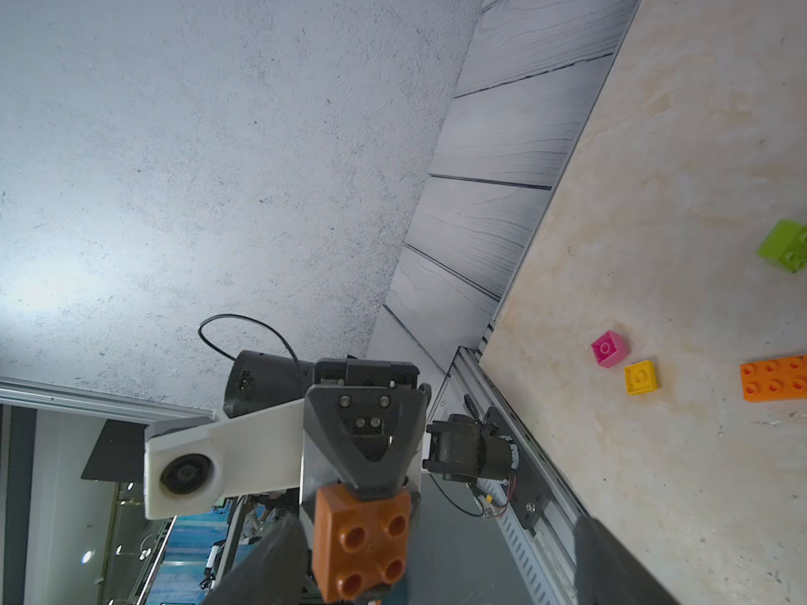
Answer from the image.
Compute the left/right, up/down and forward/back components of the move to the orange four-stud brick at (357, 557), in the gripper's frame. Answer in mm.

The gripper should go 29 millimetres left, 36 millimetres down and 14 millimetres forward.

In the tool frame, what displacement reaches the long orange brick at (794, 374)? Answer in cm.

The fingertips will meet the long orange brick at (794, 374) after a gripper-frame move of 28.9 centimetres right, 7.7 centimetres down and 18.3 centimetres forward.

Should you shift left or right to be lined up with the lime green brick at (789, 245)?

Confirmed: right.

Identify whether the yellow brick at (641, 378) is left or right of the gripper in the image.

I'm going with right.

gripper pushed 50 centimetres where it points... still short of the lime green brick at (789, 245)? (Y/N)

N.

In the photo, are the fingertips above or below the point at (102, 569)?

In the photo, the fingertips are above the point at (102, 569).

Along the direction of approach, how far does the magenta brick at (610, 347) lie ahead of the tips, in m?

Approx. 0.325 metres.

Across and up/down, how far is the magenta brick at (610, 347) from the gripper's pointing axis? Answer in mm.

The alignment correction needed for the magenta brick at (610, 347) in the gripper frame is 211 millimetres right and 137 millimetres down.

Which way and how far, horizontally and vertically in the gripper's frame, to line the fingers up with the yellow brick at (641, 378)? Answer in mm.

The in-plane displacement from the gripper axis to the yellow brick at (641, 378) amounts to 229 millimetres right and 148 millimetres down.

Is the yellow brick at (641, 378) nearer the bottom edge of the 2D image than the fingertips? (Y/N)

N.

